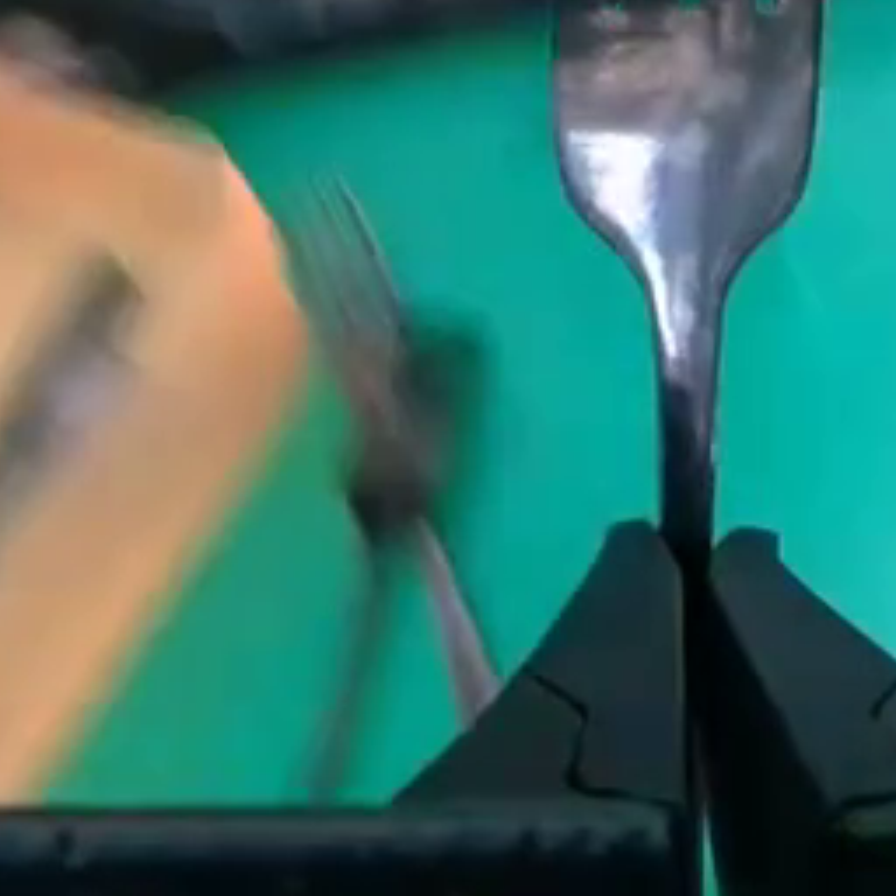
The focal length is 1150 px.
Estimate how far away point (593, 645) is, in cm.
7.9
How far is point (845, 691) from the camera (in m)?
0.07
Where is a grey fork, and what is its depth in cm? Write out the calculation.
Position in the image: (680, 71)
Opposite edges: (559, 153), (807, 168)
Apparent span = sqrt((807 - 559)**2 + (168 - 153)**2) = 248 px
Physical span ~ 2.3 cm
Distance from the camera = focal length * physical span / apparent span = 1150 * 2.3 / 248 = 10.7 cm
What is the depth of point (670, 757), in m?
0.07
